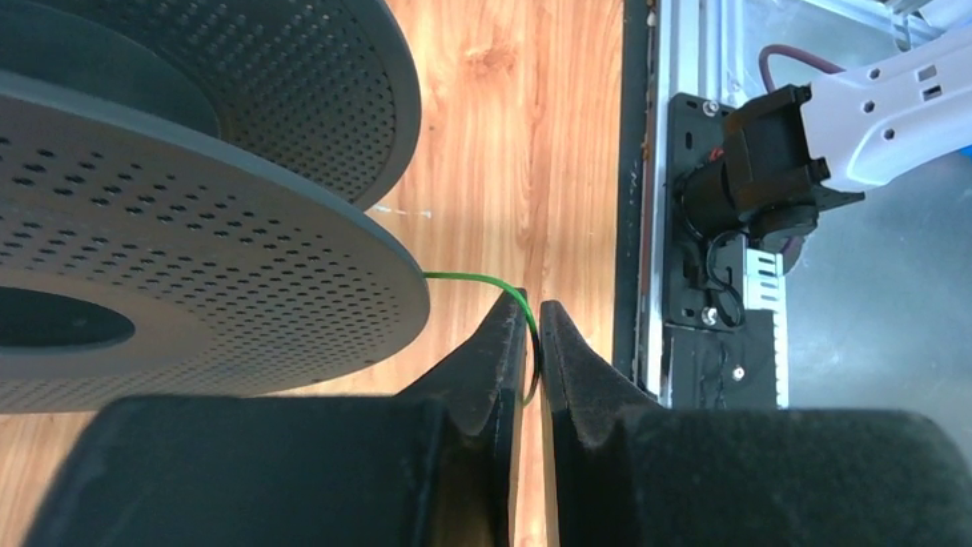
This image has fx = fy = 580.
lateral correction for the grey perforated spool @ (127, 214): Left
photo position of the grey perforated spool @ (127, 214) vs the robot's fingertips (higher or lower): Higher
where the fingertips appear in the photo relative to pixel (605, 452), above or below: Above
